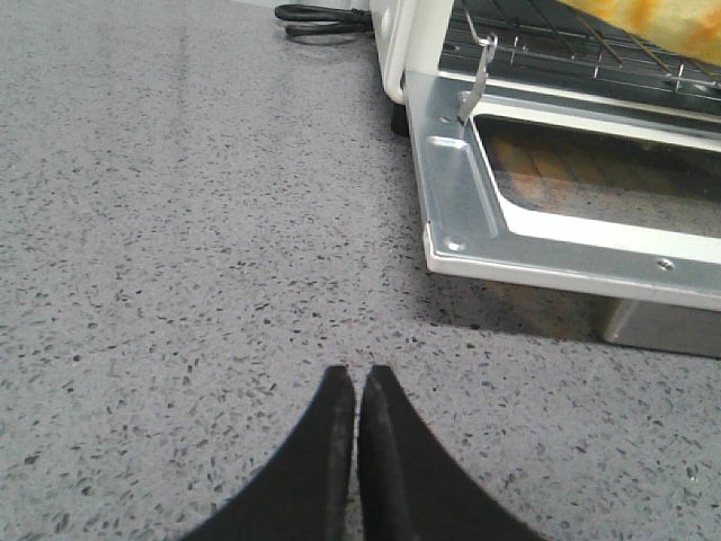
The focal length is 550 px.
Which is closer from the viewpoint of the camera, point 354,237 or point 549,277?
point 549,277

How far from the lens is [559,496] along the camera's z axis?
0.153 m

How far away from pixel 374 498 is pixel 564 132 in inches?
10.62

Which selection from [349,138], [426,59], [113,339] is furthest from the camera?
[349,138]

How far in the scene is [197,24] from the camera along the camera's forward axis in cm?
46.1

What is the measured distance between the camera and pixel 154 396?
161mm

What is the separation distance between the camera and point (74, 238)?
0.698ft

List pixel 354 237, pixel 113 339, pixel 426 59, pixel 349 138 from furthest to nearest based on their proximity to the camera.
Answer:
pixel 349 138
pixel 426 59
pixel 354 237
pixel 113 339

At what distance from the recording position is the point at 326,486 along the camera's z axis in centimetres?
7.1

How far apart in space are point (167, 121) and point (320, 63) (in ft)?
0.521

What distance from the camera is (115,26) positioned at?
1.395 ft

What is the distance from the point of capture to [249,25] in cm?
47.9

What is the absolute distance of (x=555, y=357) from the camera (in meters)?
0.197

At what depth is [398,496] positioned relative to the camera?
0.069m

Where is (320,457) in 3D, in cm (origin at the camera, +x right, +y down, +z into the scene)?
(-0.6, 2.9, 7.8)

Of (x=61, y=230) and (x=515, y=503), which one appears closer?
(x=515, y=503)

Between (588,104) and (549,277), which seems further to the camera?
(588,104)

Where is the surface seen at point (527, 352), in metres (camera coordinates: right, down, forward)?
(0.059, 0.037, 0.197)

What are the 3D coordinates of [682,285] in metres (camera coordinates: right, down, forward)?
(0.104, 0.012, 0.182)

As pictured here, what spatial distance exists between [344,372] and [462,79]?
0.232 m

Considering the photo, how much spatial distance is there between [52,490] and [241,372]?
5.6 cm

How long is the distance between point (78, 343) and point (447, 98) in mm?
197
